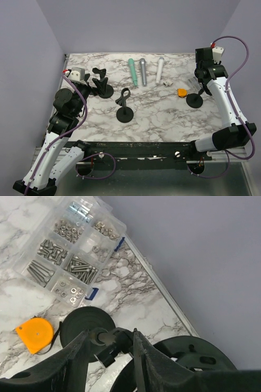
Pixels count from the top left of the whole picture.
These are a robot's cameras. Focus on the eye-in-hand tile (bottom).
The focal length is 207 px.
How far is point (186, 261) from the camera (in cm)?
39.5
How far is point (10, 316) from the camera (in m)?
0.380
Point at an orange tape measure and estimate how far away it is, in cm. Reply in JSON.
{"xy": [35, 334], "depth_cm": 36.9}
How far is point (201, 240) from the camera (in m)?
0.340
